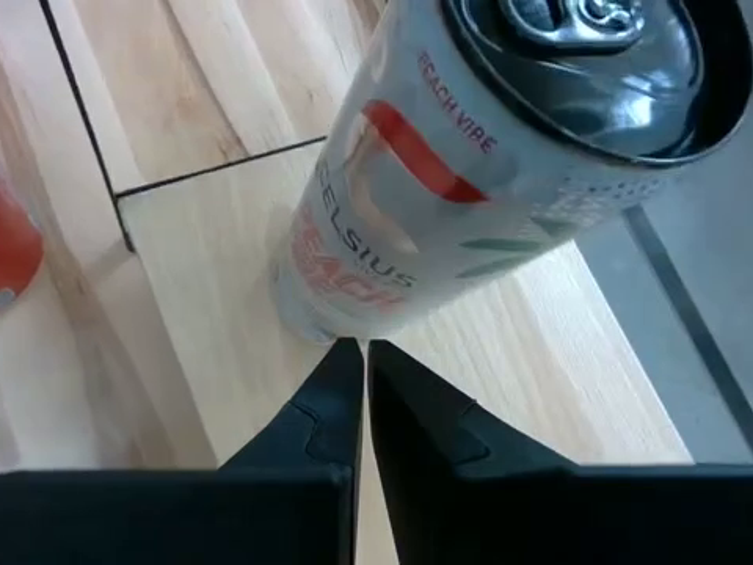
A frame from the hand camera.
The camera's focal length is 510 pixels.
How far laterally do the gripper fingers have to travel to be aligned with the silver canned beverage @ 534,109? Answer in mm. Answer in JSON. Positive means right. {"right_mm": 24}
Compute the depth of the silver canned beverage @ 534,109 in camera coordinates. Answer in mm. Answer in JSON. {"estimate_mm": 85}
